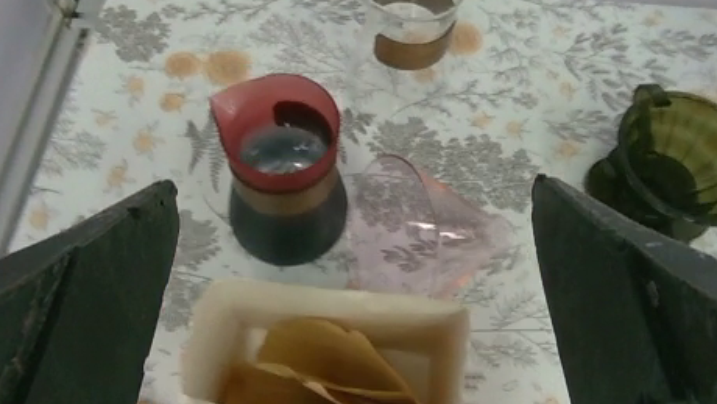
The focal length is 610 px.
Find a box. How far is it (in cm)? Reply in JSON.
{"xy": [420, 333], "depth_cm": 33.4}
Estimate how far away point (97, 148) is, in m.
0.492
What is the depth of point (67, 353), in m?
0.093
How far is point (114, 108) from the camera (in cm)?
51.3
